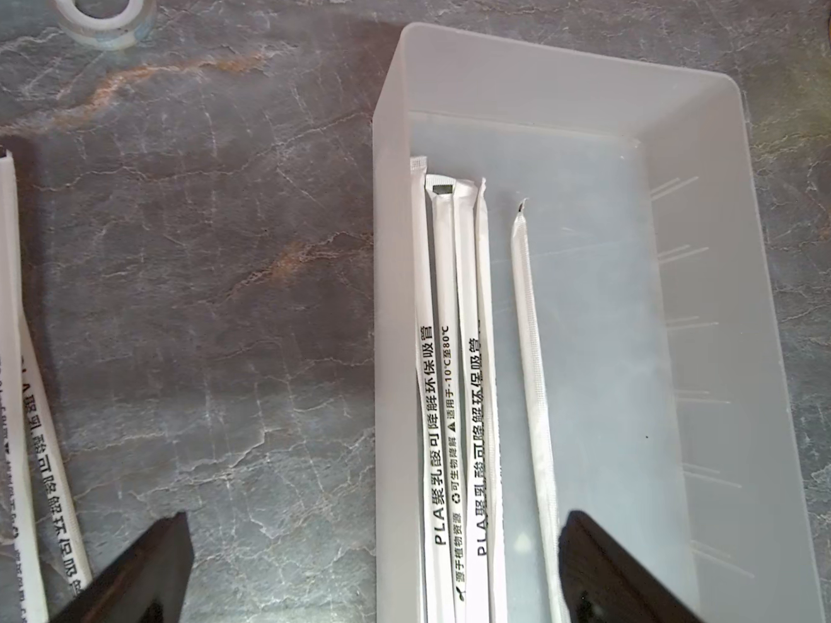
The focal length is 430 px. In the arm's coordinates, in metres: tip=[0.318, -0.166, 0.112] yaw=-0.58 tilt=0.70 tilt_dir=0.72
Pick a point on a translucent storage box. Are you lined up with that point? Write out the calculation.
Translucent storage box: at (604, 138)
Spot straight below the gripper: (322, 460)
Gap right in the picture ≈ 0.164 m
Gap up in the picture ≈ 0.165 m
Picture right, in the arm's axes = (cos(yaw), sin(yaw)) = (cos(-0.58), sin(-0.58)) = (0.836, -0.548)
Picture up, in the arm's axes = (-sin(yaw), cos(yaw)) = (0.548, 0.836)
Move = gap right × picture right + gap up × picture up = 0.164 × (0.836, -0.548) + 0.165 × (0.548, 0.836) = (0.228, 0.048) m
Goal = tip + move = (0.318, -0.166) + (0.228, 0.048) = (0.546, -0.118) m
Length of the move = √(0.228² + 0.048²) = 0.233 m
Lined up (within 0.02 m)? 0.233 ≥ 0.02, so no
